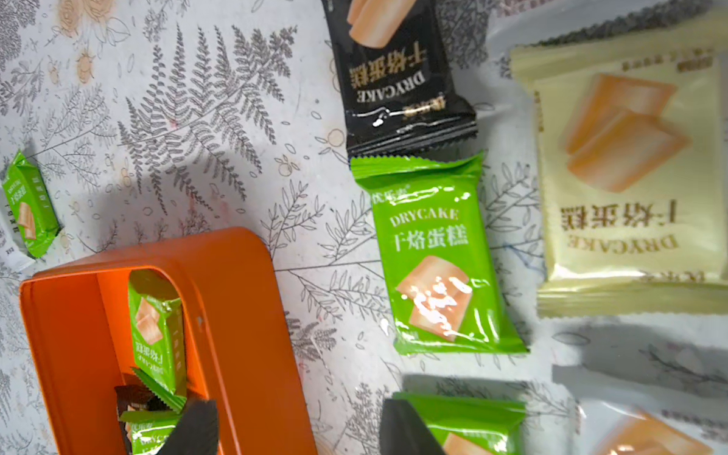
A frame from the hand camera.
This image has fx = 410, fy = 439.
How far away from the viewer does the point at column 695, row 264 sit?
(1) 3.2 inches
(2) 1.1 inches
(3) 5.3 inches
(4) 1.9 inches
3
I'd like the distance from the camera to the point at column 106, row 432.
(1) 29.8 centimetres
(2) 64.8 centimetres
1
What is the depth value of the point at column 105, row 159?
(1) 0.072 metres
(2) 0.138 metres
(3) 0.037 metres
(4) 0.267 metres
4
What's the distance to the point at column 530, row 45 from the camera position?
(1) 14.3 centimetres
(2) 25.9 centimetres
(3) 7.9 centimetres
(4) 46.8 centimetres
1
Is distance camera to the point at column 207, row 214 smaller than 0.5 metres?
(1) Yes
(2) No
1
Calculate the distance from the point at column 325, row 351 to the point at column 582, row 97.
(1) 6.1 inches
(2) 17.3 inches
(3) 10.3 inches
1
